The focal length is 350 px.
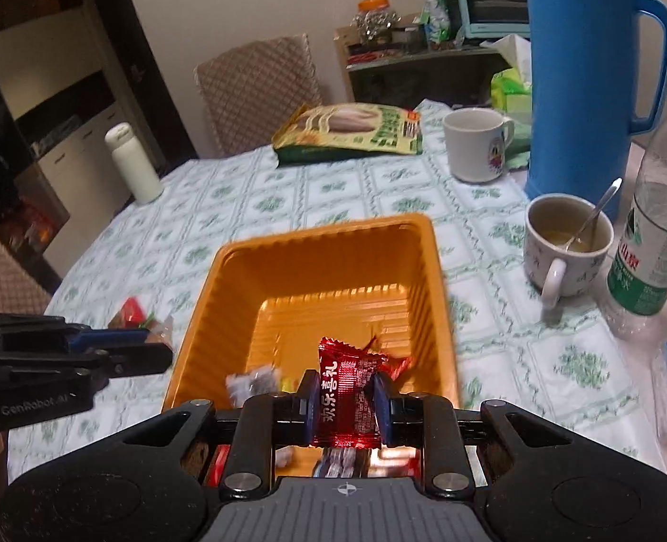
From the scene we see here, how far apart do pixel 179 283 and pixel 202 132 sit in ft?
4.143

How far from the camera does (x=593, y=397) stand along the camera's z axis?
0.674 ft

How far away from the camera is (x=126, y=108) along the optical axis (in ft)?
8.364

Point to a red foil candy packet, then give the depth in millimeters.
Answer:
(347,394), 128 millimeters

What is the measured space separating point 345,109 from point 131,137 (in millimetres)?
441

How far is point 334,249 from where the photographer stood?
0.336m

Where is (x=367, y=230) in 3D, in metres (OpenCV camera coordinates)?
(0.031, -0.037, 0.322)

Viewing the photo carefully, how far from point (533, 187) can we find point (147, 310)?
1.680 ft

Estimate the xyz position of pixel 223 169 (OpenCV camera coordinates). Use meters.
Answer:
(-0.228, -0.211, 0.689)

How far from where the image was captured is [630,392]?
191 millimetres

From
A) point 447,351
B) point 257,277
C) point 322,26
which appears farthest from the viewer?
point 322,26

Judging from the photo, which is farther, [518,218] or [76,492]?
[518,218]

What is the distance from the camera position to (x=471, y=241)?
1.185 ft

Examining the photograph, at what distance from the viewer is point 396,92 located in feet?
4.292

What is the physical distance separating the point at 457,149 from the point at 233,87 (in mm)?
1009

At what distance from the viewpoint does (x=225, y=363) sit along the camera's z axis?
300 mm

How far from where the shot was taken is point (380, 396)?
4.27 inches

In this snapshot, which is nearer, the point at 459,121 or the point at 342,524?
the point at 342,524
